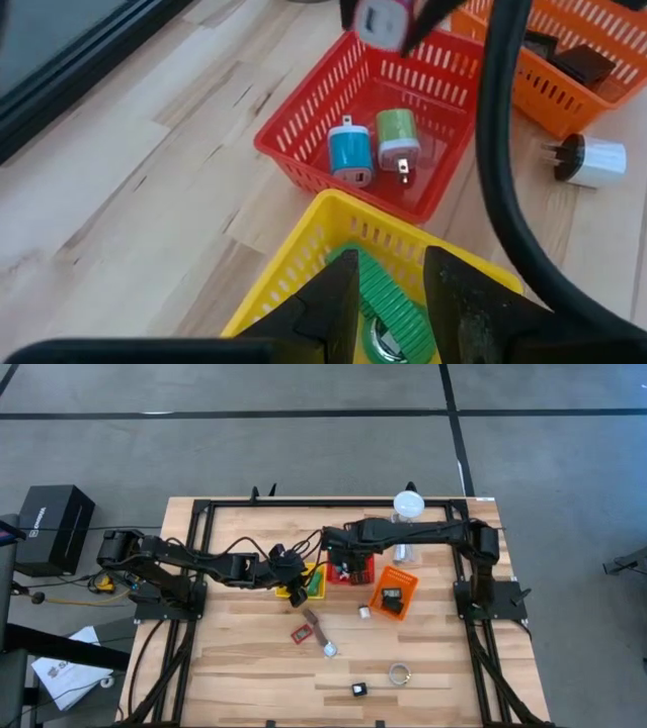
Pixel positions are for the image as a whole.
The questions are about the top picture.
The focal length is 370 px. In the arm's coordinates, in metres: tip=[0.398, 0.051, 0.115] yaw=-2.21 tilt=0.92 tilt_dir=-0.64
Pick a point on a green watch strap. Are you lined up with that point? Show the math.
Green watch strap: at (393, 305)
Going straight down, the gripper lands at: (382, 343)
Error right in the image ≈ 0.005 m
Error up in the image ≈ 0.013 m
Image right, in the arm's axes = (cos(yaw), sin(yaw)) = (cos(-2.21), sin(-2.21)) = (-0.597, -0.803)
Image up, in the arm's axes = (-sin(yaw), cos(yaw)) = (0.803, -0.597)
Move = error right × image right + error up × image up = 0.005 × (-0.597, -0.803) + 0.013 × (0.803, -0.597) = (0.007, -0.012) m
New position = tip + move = (0.398, 0.051) + (0.007, -0.012) = (0.405, 0.039) m
Distance to move = √(0.007² + (-0.012)²) = 0.014 m
Lined up (within 0.02 m)? 0.014 < 0.02, so yes
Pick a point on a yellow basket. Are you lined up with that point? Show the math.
Yellow basket: at (327, 225)
Going straight down, the gripper lands at: (382, 343)
Error right in the image ≈ -0.030 m
Error up in the image ≈ 0.057 m
Image right, in the arm's axes = (cos(yaw), sin(yaw)) = (cos(-2.21), sin(-2.21)) = (-0.597, -0.803)
Image up, in the arm's axes = (-sin(yaw), cos(yaw)) = (0.803, -0.597)
Move = error right × image right + error up × image up = -0.030 × (-0.597, -0.803) + 0.057 × (0.803, -0.597) = (0.064, -0.010) m
New position = tip + move = (0.398, 0.051) + (0.064, -0.010) = (0.462, 0.041) m
Distance to move = √(0.064² + (-0.010)²) = 0.065 m
Lined up (within 0.02 m)? 0.065 ≥ 0.02, so no
